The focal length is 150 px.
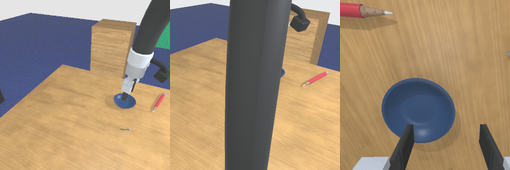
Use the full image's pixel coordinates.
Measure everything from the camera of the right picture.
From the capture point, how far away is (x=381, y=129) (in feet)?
0.719

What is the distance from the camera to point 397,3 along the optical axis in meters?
0.167

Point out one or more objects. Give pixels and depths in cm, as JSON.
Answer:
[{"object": "bowl", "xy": [418, 109], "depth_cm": 19.7}]

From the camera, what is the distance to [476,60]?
171 millimetres

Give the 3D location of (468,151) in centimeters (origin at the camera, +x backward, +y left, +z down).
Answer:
(-21.1, -6.5, 9.8)

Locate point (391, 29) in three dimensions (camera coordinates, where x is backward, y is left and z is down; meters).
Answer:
(-0.175, 0.033, -0.059)

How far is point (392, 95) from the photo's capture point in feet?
0.607

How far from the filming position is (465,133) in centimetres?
20.3

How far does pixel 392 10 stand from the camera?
6.68 inches

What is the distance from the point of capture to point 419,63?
182 millimetres

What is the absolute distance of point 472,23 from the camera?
160mm
